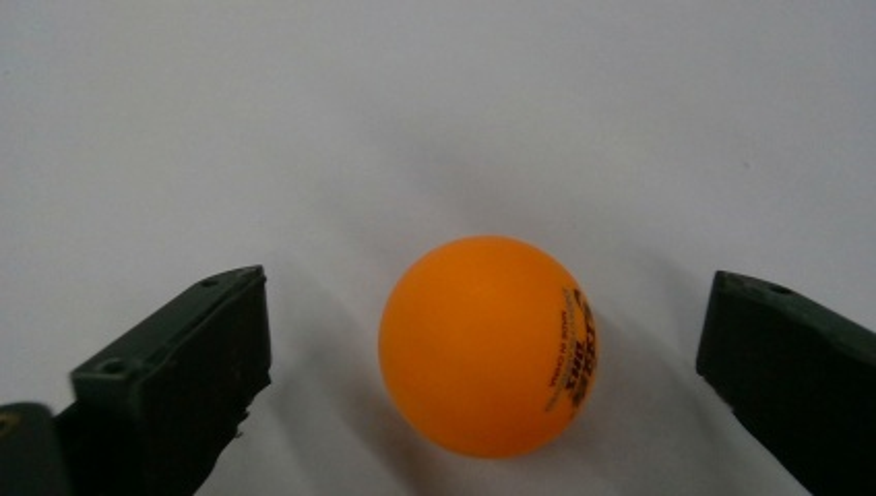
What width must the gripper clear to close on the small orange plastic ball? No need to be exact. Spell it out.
four centimetres
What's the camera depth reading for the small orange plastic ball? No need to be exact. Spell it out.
seven centimetres
